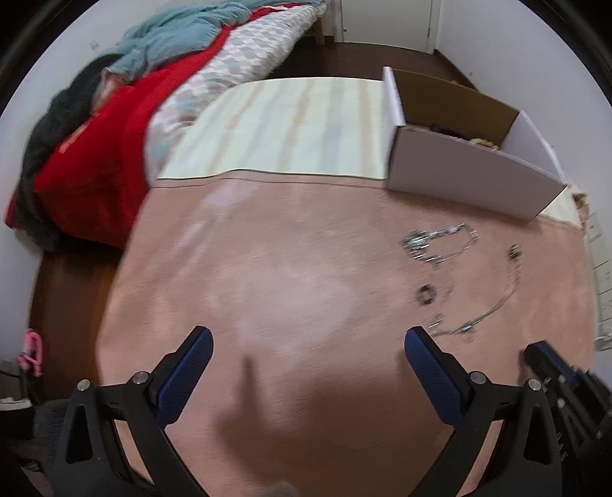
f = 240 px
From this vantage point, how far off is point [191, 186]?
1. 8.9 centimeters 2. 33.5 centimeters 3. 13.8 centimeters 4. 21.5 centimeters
4

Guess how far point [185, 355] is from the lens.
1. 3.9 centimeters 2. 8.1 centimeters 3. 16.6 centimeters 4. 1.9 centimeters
2

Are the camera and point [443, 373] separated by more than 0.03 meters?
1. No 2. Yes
2

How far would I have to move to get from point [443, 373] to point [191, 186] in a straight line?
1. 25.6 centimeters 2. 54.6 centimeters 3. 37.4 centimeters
1

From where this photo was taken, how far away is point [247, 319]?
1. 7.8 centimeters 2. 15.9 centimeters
2

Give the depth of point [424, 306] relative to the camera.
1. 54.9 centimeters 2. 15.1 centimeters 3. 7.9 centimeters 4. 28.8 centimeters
2

